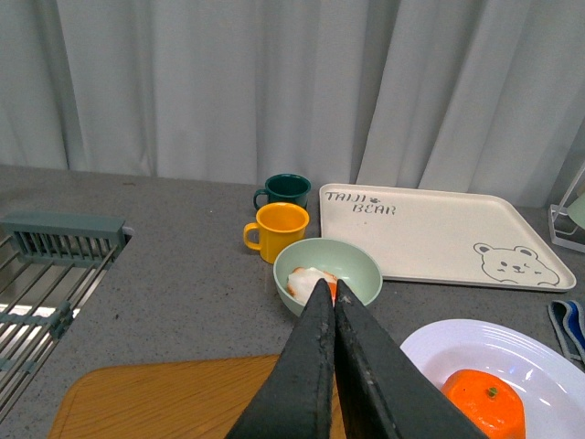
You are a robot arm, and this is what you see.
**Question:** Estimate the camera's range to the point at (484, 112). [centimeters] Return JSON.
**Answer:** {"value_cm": 63.6}

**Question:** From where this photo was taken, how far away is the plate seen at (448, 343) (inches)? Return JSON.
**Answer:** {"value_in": 16.1}

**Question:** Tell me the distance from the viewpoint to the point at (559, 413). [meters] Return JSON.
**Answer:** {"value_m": 0.359}

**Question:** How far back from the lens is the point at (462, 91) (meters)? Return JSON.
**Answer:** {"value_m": 0.614}

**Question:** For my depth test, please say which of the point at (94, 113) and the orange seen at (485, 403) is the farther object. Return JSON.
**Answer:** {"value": "point at (94, 113)"}

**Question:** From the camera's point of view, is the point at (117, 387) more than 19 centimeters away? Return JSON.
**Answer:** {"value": true}

